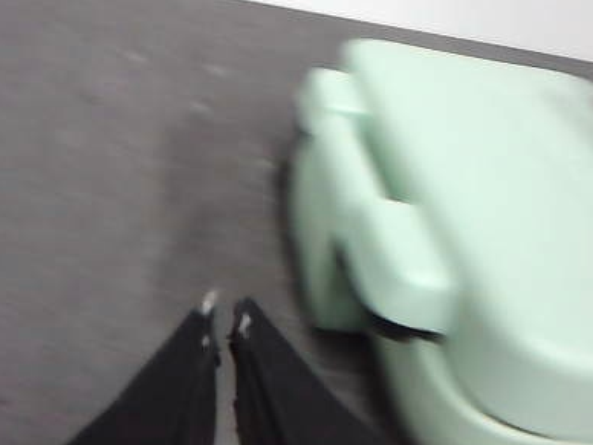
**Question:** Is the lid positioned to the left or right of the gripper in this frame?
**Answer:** right

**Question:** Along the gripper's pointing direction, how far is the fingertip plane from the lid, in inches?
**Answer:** 5

